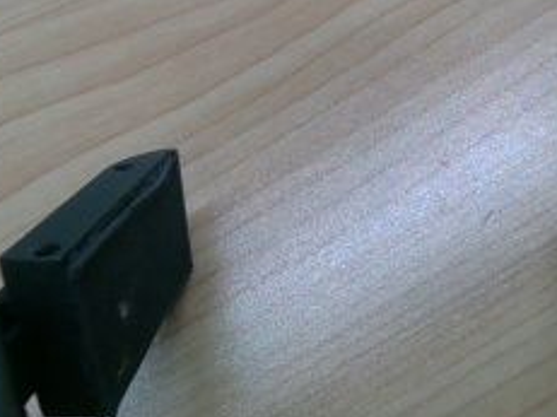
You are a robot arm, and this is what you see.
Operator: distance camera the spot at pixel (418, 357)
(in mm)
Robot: 93
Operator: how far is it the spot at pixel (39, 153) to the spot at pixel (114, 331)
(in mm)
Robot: 61
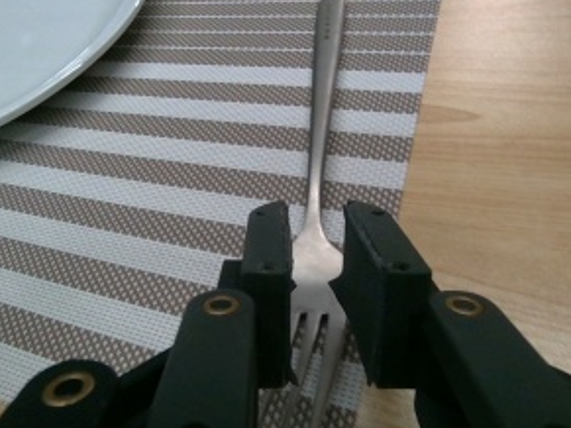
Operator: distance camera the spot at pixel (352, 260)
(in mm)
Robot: 93
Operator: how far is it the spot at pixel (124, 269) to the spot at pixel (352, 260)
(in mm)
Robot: 84
